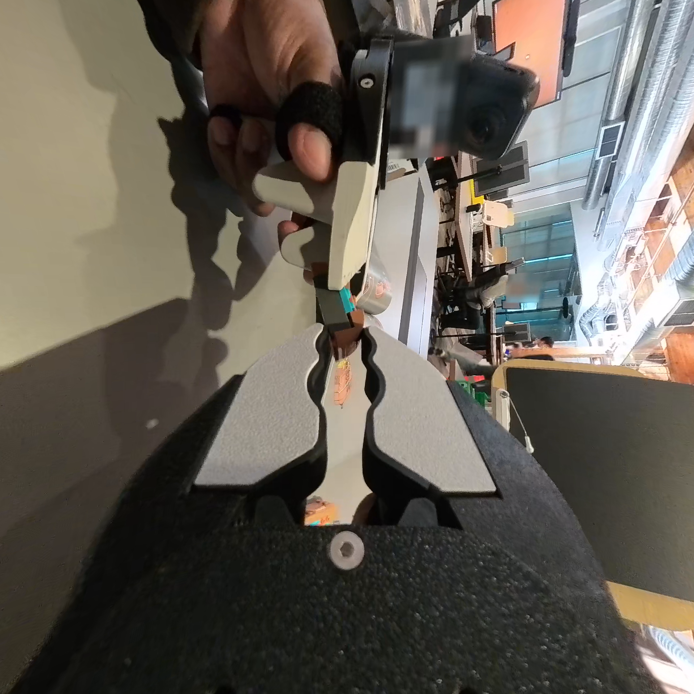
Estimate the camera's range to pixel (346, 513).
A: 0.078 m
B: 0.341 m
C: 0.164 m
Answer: B: 0.341 m
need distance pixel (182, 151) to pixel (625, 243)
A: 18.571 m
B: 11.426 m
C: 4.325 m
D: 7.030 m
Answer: D: 7.030 m
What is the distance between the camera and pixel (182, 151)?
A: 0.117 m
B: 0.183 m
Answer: B: 0.183 m
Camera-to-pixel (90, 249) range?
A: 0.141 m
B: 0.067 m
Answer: A: 0.141 m
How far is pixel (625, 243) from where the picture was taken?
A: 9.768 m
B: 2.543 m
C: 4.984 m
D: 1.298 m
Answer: C: 4.984 m
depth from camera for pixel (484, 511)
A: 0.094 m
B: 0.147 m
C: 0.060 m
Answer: C: 0.060 m
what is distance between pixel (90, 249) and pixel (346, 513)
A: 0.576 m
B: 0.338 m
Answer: B: 0.338 m
